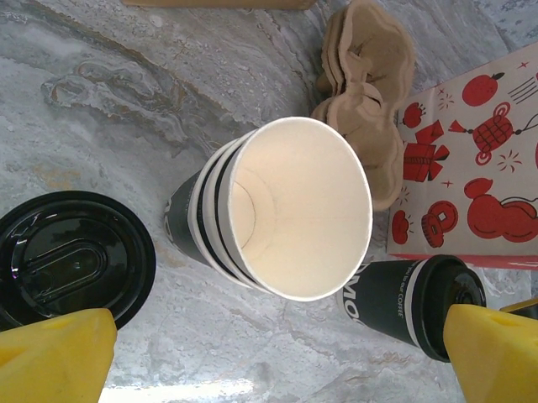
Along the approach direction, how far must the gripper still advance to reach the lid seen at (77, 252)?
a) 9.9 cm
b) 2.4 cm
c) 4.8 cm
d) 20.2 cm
a
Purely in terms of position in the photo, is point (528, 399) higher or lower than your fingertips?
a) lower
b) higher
a
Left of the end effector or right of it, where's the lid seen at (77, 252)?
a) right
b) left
b
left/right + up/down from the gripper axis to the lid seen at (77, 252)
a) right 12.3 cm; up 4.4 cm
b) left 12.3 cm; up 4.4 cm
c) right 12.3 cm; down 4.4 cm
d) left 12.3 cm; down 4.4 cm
d
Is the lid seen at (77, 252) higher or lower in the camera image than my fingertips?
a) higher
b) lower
a
